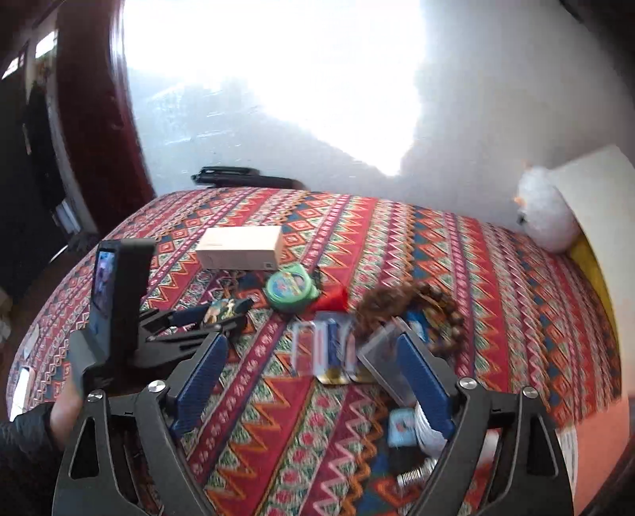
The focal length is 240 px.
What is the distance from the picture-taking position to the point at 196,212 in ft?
1.537

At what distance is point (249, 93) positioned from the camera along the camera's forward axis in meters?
0.475

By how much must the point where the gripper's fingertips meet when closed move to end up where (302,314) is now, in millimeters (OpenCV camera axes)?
(-12, 11, 133)

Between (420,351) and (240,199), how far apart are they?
0.487 meters

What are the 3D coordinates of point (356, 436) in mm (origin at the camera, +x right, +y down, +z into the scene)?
(37, 137, 166)

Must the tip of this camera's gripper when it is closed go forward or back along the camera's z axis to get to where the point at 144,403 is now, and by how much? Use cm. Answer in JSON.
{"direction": "back", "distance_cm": 7.3}

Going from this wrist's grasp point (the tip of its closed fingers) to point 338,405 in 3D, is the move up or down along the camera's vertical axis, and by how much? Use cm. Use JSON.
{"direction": "down", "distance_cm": 8.1}

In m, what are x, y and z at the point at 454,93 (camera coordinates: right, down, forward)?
(0.292, -0.364, 0.335)

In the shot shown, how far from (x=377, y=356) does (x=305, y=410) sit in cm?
7.8

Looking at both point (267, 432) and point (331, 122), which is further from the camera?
point (331, 122)

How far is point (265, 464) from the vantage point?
0.487ft

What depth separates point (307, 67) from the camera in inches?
15.77

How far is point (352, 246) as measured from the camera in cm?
34.9

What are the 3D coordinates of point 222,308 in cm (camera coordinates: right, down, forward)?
(-9.8, 4.1, 25.2)

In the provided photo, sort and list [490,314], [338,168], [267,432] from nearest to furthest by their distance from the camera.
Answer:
1. [267,432]
2. [490,314]
3. [338,168]

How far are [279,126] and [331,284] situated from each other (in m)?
0.442

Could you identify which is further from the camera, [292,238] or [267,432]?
[292,238]

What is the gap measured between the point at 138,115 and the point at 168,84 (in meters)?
0.196

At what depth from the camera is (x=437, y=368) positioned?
76 millimetres

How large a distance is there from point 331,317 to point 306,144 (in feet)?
1.471

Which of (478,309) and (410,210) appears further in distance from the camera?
(410,210)

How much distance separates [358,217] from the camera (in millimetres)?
409

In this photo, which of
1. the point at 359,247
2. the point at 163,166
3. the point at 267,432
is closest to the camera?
the point at 267,432

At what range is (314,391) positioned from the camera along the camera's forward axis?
7.83 inches

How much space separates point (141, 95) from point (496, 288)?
1.081 m

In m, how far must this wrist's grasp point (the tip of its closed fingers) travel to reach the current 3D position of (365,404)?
0.109

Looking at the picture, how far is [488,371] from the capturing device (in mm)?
190
